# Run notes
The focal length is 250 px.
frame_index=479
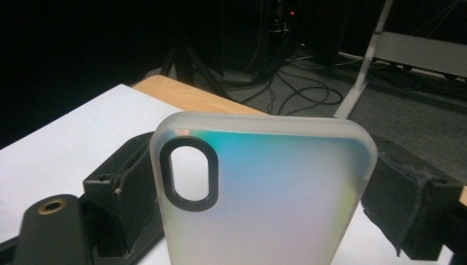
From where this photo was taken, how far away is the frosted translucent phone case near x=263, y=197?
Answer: 78 millimetres
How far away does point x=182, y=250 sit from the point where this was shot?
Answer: 90 millimetres
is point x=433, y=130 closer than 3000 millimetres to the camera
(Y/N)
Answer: Y
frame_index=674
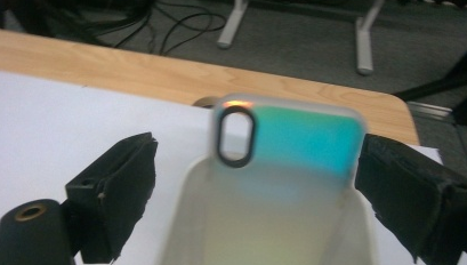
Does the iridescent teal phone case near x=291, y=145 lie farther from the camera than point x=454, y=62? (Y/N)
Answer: N
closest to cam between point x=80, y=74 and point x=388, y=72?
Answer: point x=80, y=74
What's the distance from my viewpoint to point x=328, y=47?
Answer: 1409 millimetres
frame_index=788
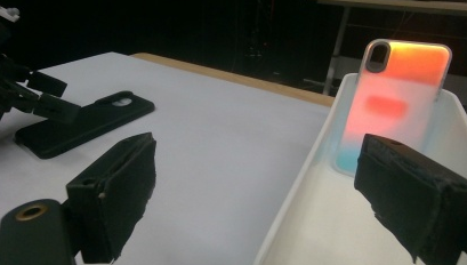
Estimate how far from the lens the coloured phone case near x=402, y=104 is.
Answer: 246 millimetres
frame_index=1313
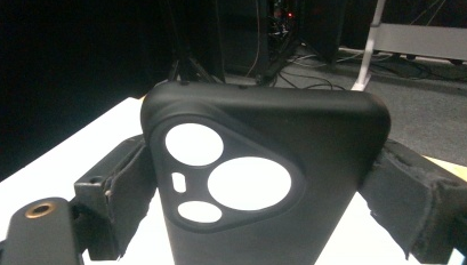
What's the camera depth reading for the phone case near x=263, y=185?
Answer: 84 millimetres
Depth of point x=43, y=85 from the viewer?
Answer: 1003 millimetres
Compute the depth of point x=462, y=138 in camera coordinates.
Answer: 1214 millimetres
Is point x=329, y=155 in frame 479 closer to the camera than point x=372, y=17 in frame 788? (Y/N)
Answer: Y
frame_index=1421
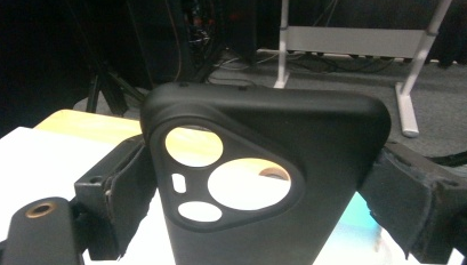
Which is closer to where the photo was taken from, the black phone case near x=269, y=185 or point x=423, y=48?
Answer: the black phone case near x=269, y=185
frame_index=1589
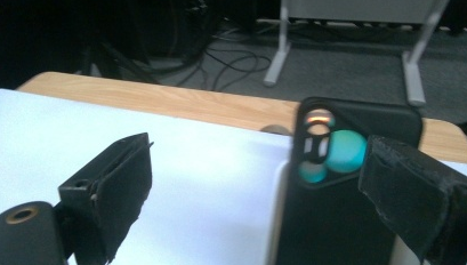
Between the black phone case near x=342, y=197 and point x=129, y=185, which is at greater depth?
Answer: the black phone case near x=342, y=197
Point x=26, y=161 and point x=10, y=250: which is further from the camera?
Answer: point x=26, y=161
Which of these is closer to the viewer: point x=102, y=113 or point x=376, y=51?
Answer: point x=102, y=113
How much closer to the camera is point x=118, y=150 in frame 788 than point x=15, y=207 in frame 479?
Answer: 237 millimetres
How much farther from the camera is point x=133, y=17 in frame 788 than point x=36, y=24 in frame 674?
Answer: 223 millimetres
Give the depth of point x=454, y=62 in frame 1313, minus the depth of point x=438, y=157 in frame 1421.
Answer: 458 millimetres
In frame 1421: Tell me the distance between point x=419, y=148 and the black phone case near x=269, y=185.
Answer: 1232 millimetres
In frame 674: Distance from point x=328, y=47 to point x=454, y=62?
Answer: 689 millimetres
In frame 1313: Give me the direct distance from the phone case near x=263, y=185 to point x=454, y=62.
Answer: 2191 millimetres
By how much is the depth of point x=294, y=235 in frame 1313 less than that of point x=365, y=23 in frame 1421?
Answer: 1533 millimetres
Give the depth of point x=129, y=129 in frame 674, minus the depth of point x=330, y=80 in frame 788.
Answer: -1384 millimetres
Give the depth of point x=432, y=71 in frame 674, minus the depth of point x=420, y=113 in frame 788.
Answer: 1094 millimetres
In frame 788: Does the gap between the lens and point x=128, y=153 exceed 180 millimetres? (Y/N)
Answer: N
